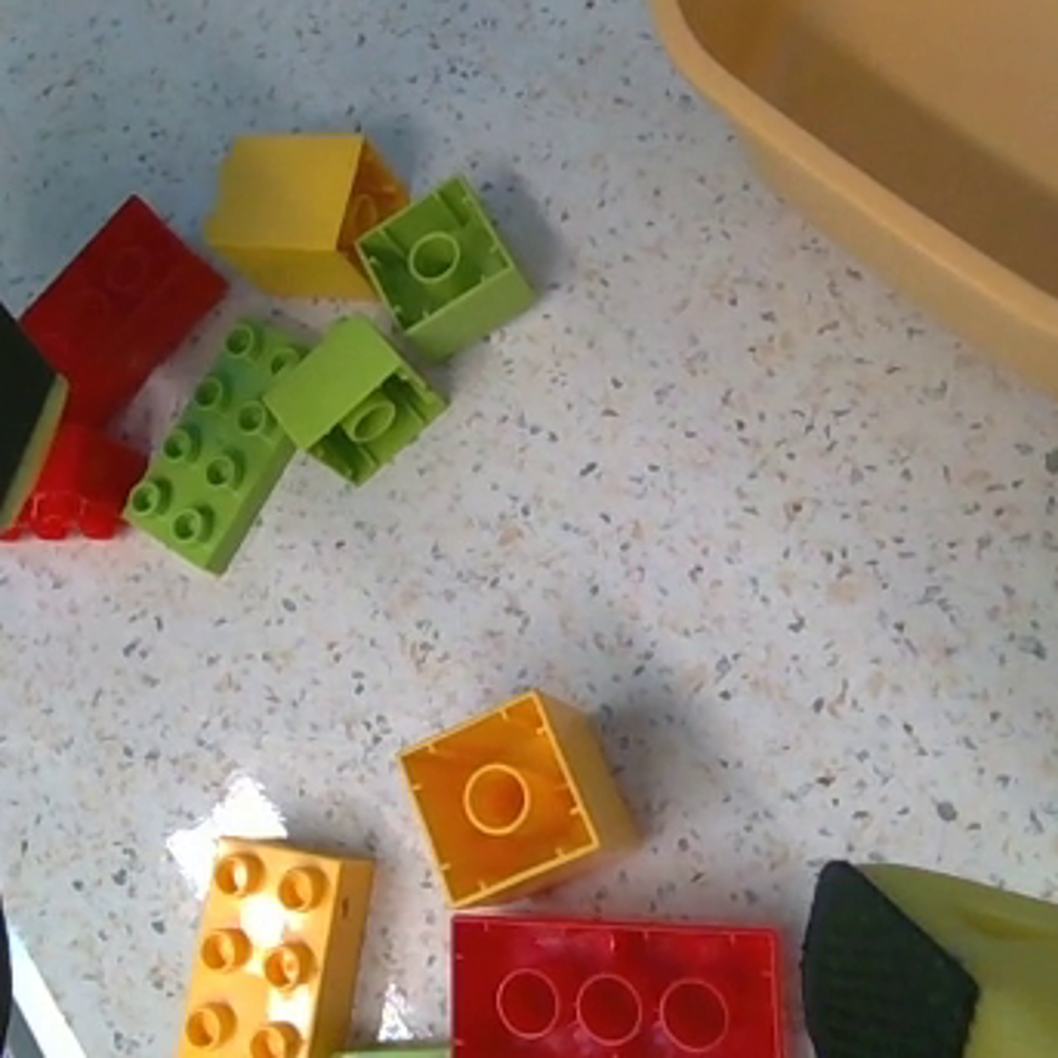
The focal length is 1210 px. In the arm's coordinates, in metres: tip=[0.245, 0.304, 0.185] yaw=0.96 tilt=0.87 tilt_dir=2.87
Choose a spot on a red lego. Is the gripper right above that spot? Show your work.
Red lego: pixel (646, 1013)
Spot straight below the gripper: (706, 913)
Offset right in the picture ~ -0.013 m
Offset up in the picture ~ -0.018 m
Picture right, in the arm's axes = (cos(yaw), sin(yaw)) = (cos(0.96), sin(0.96)) = (0.574, 0.819)
Picture up, in the arm's axes = (-sin(yaw), cos(yaw)) = (-0.819, 0.574)
Move = offset right * picture right + offset up * picture up = -0.013 * (0.574, 0.819) + (-0.018) * (-0.819, 0.574) = (0.007, -0.021) m
Goal = tip + move = (0.245, 0.304) + (0.007, -0.021) = (0.252, 0.283) m
Distance to move = sqrt(0.007**2 + (-0.021)**2) = 0.022 m
Lined up (within 0.02 m)? 0.022 >= 0.02, so no
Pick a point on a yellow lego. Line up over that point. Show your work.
Yellow lego: pixel (269, 997)
Spot straight below the gripper: (706, 913)
Offset right in the picture ~ -0.094 m
Offset up in the picture ~ -0.016 m
Picture right, in the arm's axes = (cos(yaw), sin(yaw)) = (cos(0.96), sin(0.96)) = (0.574, 0.819)
Picture up, in the arm's axes = (-sin(yaw), cos(yaw)) = (-0.819, 0.574)
Move = offset right * picture right + offset up * picture up = -0.094 * (0.574, 0.819) + (-0.016) * (-0.819, 0.574) = (-0.041, -0.086) m
Goal = tip + move = (0.245, 0.304) + (-0.041, -0.086) = (0.204, 0.218) m
Distance to move = sqrt((-0.041)**2 + (-0.086)**2) = 0.095 m
Lined up already (within 0.02 m)? 0.095 >= 0.02, so no
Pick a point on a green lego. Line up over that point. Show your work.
Green lego: pixel (448, 279)
Spot straight below the gripper: (706, 913)
Offset right in the picture ~ -0.047 m
Offset up in the picture ~ 0.143 m
Picture right, in the arm's axes = (cos(yaw), sin(yaw)) = (cos(0.96), sin(0.96)) = (0.574, 0.819)
Picture up, in the arm's axes = (-sin(yaw), cos(yaw)) = (-0.819, 0.574)
Move = offset right * picture right + offset up * picture up = -0.047 * (0.574, 0.819) + 0.143 * (-0.819, 0.574) = (-0.144, 0.044) m
Goal = tip + move = (0.245, 0.304) + (-0.144, 0.044) = (0.101, 0.348) m
Distance to move = sqrt((-0.144)**2 + 0.044**2) = 0.151 m
Lined up already (within 0.02 m)? 0.151 >= 0.02, so no
